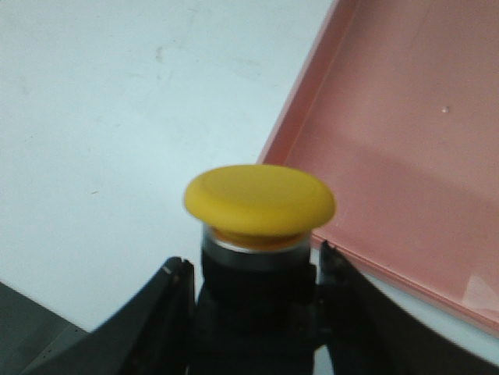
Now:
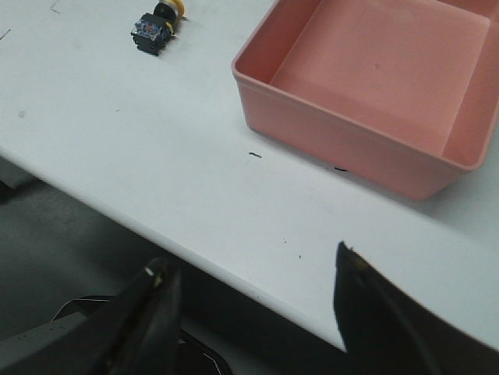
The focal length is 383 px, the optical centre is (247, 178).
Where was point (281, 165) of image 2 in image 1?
hidden
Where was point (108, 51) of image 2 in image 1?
[68, 97]
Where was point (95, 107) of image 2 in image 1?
[63, 189]
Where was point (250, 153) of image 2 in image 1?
hidden
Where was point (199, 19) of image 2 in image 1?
[187, 32]
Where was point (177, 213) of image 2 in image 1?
hidden
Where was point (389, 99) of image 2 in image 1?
[463, 163]
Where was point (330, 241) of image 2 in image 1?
out of view
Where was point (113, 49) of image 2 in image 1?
[74, 93]
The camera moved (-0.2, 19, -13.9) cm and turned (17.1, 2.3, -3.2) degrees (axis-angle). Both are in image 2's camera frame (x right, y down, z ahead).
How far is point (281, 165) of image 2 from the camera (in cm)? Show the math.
Same point in image 1: hidden, so can't triangulate
Estimated depth ≈ 43.4 cm
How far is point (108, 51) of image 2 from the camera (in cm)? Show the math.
Same point in image 1: (68, 97)
Lens distortion: small
Without the rotation = (68, 97) rotated by (-17.1, -2.3, 3.2) degrees = (55, 202)
Disparity in y = 202 - 51 = 151 px
Pixels from centre = 202 - 178 = 24 px
Depth = (focal length × move down - pixels from centre × move ahead) / disparity = (383 × 19 - 24 × (-13.9)) / 151 = (7277 - (-333.6)) / 151 = 7610.6 / 151 = 50.4 cm
